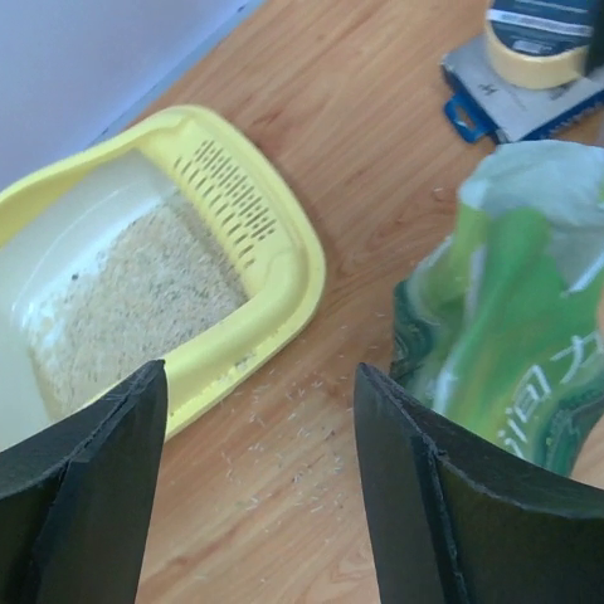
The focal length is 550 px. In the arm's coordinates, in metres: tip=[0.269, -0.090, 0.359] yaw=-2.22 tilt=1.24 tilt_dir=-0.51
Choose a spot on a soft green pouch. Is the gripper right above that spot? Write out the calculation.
Soft green pouch: at (500, 351)
Going straight down, the gripper lands at: (408, 451)
Error right in the picture ≈ 0.068 m
Error up in the picture ≈ 0.026 m
Picture right, in the arm's axes = (cos(yaw), sin(yaw)) = (cos(-2.22), sin(-2.22)) = (-0.605, -0.797)
Picture up, in the arm's axes = (-sin(yaw), cos(yaw)) = (0.797, -0.605)
Move = error right × picture right + error up × picture up = 0.068 × (-0.605, -0.797) + 0.026 × (0.797, -0.605) = (-0.020, -0.070) m
New position = tip + move = (0.269, -0.090) + (-0.020, -0.070) = (0.249, -0.160) m
Distance to move = √((-0.020)² + (-0.070)²) = 0.073 m
Lined up (within 0.02 m)? 0.073 ≥ 0.02, so no
